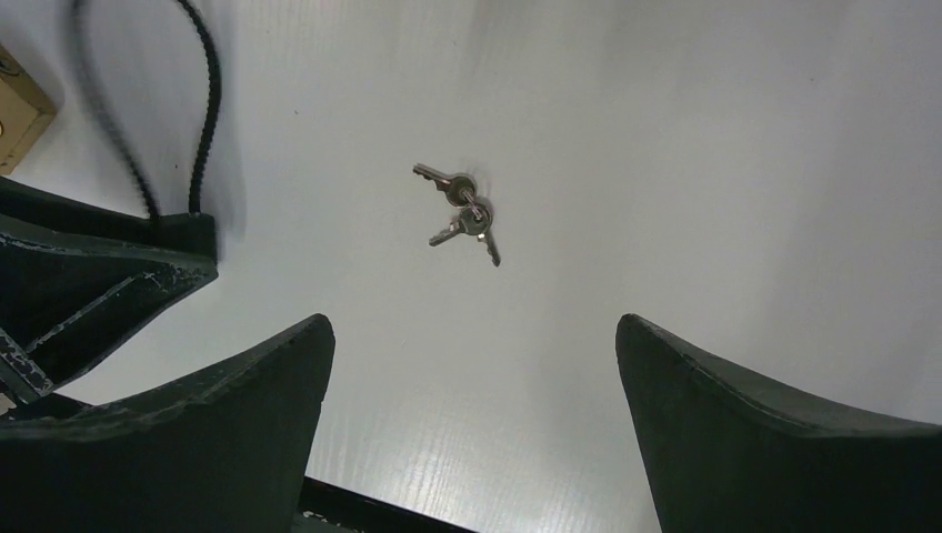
- How much does the wrist need to advance for the fingertips to be even with the small key located at [469, 224]?
- 8.1 cm.
- Sideways, where's the lock located at [28, 108] compared to the fingertips?
- 22.8 cm left.
- How far should the hand move laterally to line up with the small key located at [469, 224]?
- 0.2 cm left.
